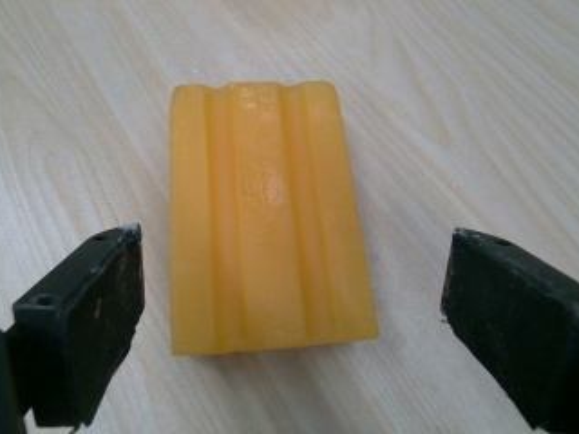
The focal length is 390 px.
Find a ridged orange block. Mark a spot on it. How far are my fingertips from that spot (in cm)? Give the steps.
Where the fingertips would meet: at (285, 239), depth ≈ 11.2 cm
Ridged orange block: at (266, 212), depth ≈ 14.7 cm
Ahead = object depth - fingertip depth = 14.7 - 11.2 = 3.5 cm
Right of the fingertips ≈ -0.4 cm
Down from the fingertips ≈ -0.8 cm
Straight-line distance = √(ahead² + right² + down²) = √(3.5² + (-0.4)² + (-0.8)²) = 3.6 cm
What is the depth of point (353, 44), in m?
0.21
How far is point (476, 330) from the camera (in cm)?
8.3
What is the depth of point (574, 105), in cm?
20.5
